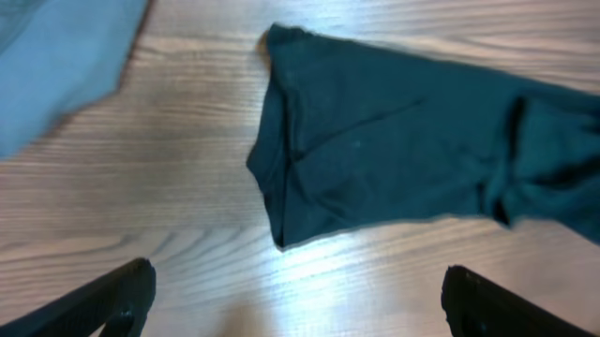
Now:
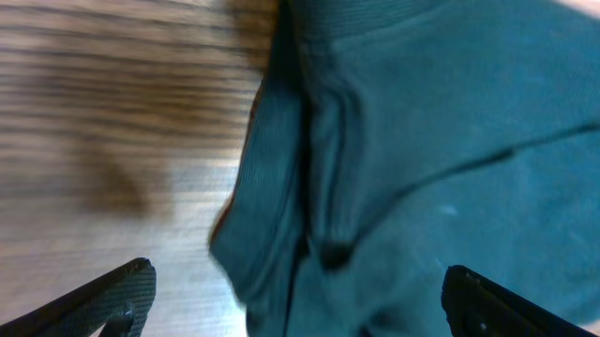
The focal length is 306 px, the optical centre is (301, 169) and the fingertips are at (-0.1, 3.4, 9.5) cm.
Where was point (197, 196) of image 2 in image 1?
[241, 139]
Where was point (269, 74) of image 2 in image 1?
[270, 83]
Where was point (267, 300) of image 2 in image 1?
[273, 186]
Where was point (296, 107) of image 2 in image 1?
[282, 97]
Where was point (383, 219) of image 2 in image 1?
[322, 144]
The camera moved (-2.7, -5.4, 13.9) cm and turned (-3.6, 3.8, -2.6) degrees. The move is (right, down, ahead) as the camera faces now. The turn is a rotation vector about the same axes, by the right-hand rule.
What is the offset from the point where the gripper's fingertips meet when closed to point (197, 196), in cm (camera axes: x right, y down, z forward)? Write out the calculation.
Match in image 1: (241, 139)
Lens distortion: small
Without the rotation = (241, 139) rotated by (3.6, -3.8, 2.6) degrees = (221, 116)
Disparity in y = 116 − 196 = -80 px
Pixels from centre = 116 − 169 = -53 px
Depth = (focal length × move down − pixels from centre × move ahead) ÷ disparity = (306 × (-5.4) − (-53) × 13.9) ÷ (-80) = (-1652.4 − (-736.7)) ÷ (-80) = -915.7 ÷ (-80) = 11.4 cm
Right of the camera = (x − centre x) × depth ÷ focal length = (197 − 301) × 11.4 ÷ 306 = -3.9 cm
Down from the camera = (y − centre y) × depth ÷ focal length = (196 − 169) × 11.4 ÷ 306 = 1.0 cm
Offset = (right, down, depth) − fingertips = (-3.9, 1.0, 11.4) − (-0.1, 3.4, 9.5) = (-3.8, -2.4, 1.9) cm
If I closed now, would that point be between the fingertips? no
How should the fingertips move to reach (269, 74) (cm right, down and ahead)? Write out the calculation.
Match in image 1: (270, 83)
Lens distortion: small
Without the rotation = (270, 83) rotated by (3.6, -3.8, 2.6) degrees = (253, 59)
Disparity in x = 253 − 269 = -16 px
Pixels from centre = 253 − 301 = -48 px
Depth = (focal length × move right − pixels from centre × move ahead) ÷ disparity = (306 × (-2.7) − (-48) × 13.9) ÷ (-16) = (-826.2 − (-667.2)) ÷ (-16) = -159 ÷ (-16) = 9.9 cm
Right of the camera = (x − centre x) × depth ÷ focal length = (269 − 301) × 9.9 ÷ 306 = -1.0 cm
Down from the camera = (y − centre y) × depth ÷ focal length = (74 − 169) × 9.9 ÷ 306 = -3.1 cm
Offset = (right, down, depth) − fingertips = (-1.0, -3.1, 9.9) − (-0.1, 3.4, 9.5) = (-0.9, -6.5, 0.4) cm
If I closed now, would that point be between the fingertips? no
